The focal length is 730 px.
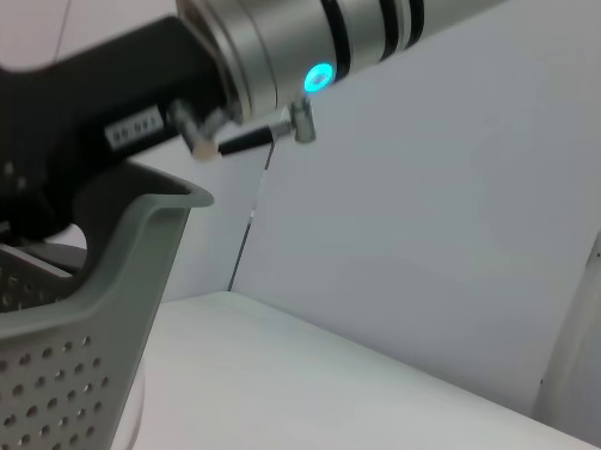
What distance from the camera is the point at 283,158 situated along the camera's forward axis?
884 millimetres

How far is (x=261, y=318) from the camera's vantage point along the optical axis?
83.3 centimetres

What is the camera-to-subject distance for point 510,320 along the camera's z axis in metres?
0.80

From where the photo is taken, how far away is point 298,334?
80.7 cm

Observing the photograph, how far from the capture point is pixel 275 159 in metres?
0.89

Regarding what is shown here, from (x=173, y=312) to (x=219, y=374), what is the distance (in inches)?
5.87

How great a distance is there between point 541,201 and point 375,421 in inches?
12.68

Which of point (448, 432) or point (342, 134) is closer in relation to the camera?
point (448, 432)

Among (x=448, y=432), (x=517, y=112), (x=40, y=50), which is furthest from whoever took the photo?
(x=517, y=112)

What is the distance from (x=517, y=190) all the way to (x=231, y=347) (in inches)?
13.99

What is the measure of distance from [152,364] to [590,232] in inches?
18.71

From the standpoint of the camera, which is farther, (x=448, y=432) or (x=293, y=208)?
(x=293, y=208)

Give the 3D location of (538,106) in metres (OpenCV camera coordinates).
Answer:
(0.256, -0.127, 0.788)

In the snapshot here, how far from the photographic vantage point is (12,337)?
205mm

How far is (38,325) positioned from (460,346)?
673 mm

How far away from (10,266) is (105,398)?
4.40 inches

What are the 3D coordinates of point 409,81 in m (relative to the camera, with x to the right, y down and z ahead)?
(0.124, -0.163, 0.833)

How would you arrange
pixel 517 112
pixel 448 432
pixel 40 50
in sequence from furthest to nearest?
1. pixel 517 112
2. pixel 448 432
3. pixel 40 50

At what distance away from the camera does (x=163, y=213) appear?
0.25 metres

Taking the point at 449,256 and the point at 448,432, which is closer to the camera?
the point at 448,432

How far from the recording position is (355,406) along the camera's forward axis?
64.9cm

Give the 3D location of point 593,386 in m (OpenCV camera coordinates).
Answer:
(0.315, 0.174, 0.783)

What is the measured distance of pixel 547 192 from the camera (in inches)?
30.97
